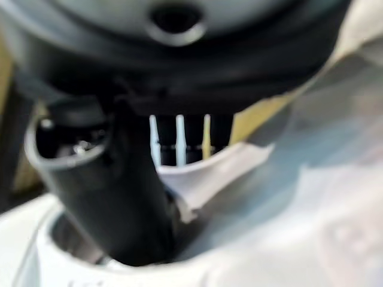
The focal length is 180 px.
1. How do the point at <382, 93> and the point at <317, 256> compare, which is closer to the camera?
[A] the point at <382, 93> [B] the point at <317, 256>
[B]
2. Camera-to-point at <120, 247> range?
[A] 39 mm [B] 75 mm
[B]
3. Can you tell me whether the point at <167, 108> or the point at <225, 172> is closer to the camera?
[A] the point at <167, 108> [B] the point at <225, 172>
[A]
